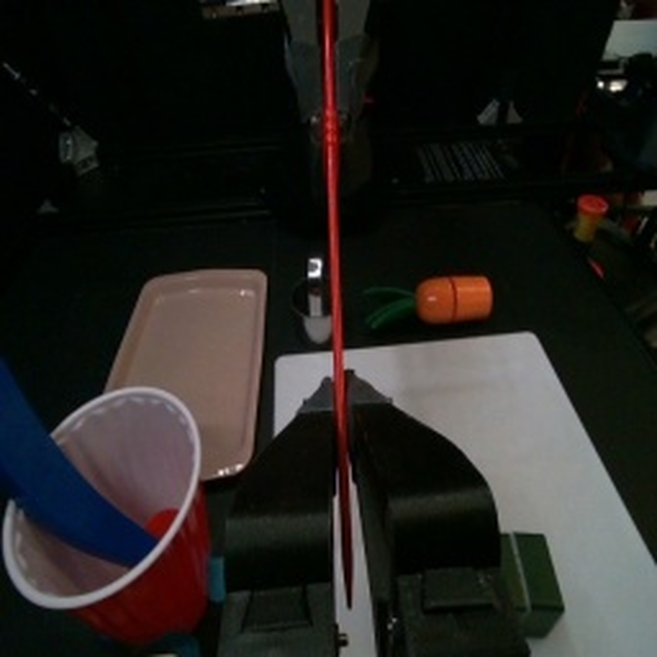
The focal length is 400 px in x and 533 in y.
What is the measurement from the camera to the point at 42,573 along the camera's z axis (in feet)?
0.640

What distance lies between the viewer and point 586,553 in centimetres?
28.8

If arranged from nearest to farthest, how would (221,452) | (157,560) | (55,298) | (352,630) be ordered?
1. (157,560)
2. (352,630)
3. (221,452)
4. (55,298)

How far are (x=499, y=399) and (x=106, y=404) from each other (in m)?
0.318

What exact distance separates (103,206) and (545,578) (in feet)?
2.039

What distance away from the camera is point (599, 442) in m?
0.343

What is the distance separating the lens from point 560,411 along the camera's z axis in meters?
0.360

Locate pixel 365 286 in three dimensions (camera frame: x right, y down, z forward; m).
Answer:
(0.042, -0.039, 0.465)

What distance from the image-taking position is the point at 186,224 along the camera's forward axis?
0.546 m

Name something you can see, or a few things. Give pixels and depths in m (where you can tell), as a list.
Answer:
- thin blade [334,180]
- flat pink tray [186,347]: 0.415 m

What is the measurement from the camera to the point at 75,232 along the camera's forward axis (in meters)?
0.540

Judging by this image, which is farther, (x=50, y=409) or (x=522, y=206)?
(x=522, y=206)

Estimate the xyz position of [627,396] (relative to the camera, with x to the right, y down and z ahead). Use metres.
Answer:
(0.278, 0.046, 0.370)

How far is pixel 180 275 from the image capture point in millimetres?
466

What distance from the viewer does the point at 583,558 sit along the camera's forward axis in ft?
0.938

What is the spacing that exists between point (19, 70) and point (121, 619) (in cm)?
60.4

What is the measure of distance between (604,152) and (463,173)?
237 mm

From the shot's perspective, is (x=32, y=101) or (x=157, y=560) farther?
(x=32, y=101)
